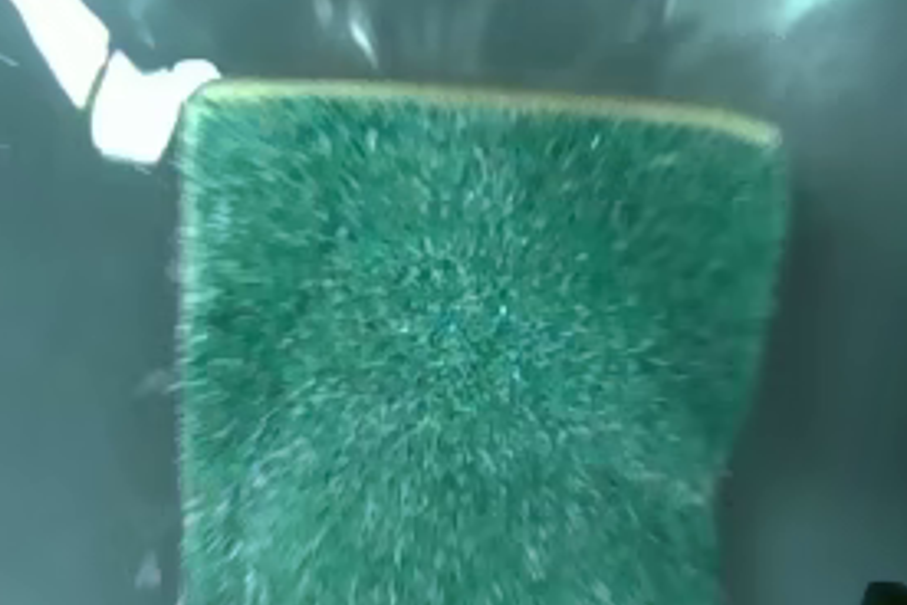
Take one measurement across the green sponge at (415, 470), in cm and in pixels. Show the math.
Real span: about 5.0 cm
Edges: (180, 469), (716, 472)
Span in the image = sqrt((716 - 180)^2 + (472 - 469)^2) = 536 px
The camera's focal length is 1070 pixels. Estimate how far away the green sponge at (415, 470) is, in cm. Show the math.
Depth = focal length * real span / span in the image = 1070 * 5.0 / 536 = 10.0 cm
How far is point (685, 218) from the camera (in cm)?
9.4
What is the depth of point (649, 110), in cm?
12.0
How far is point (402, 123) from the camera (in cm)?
9.4
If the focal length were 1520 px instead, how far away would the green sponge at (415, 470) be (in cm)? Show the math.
Depth = focal length * real span / span in the image = 1520 * 5.0 / 536 = 14.2 cm
